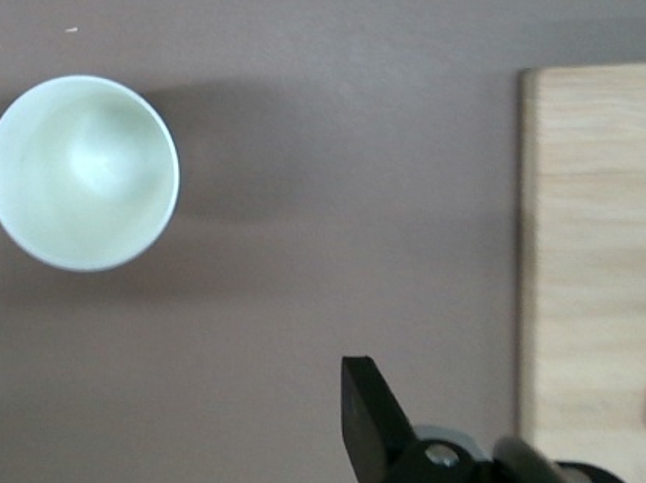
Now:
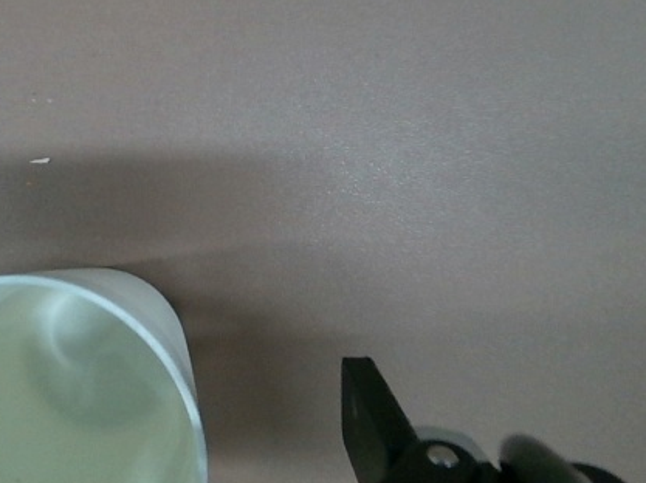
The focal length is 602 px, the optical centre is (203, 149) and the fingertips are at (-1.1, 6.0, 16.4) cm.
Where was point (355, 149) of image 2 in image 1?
[278, 15]
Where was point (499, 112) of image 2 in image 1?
out of view
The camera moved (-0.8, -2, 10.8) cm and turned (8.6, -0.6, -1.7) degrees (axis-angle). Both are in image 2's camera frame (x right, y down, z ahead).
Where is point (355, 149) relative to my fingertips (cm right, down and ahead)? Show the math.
In image 1: (278, 15)
Lens distortion: small
Corrected for the turn = (278, 15) rotated by (-8.6, 0.6, 1.7) degrees = (285, 110)
Shift in x = 285 - 355 = -70 px
Pixels from centre = 285 - 203 = 82 px
Depth = (focal length · move right - pixels from centre · move ahead) / shift = (602 · (-0.8) - 82 · 10.8) / (-70) = (-481.6 - 885.6) / (-70) = -1367.2 / (-70) = 19.5 cm
Right of the camera = (x - centre x) · depth / focal length = (355 - 203) · 19.5 / 602 = 4.9 cm
Down from the camera = (y - centre y) · depth / focal length = (149 - 149) · 19.5 / 602 = 0.0 cm
Offset = (right, down, depth) - fingertips = (4.9, 0.0, 19.5) - (-1.1, 6.0, 16.4) = (6.0, -6.0, 3.1) cm
Between the fingers? no
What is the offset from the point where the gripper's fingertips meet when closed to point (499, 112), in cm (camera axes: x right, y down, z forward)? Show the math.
In image 1: out of view, so can't triangulate
Depth by eye ≈ 19.5 cm
Right of the camera = (x - centre x) · depth / focal length = (499 - 203) · 19.5 / 602 = 9.6 cm
Down from the camera = (y - centre y) · depth / focal length = (112 - 149) · 19.5 / 602 = -1.2 cm
Offset = (right, down, depth) - fingertips = (9.6, -1.2, 19.5) - (-1.1, 6.0, 16.4) = (10.7, -7.2, 3.1) cm
Between the fingers? no
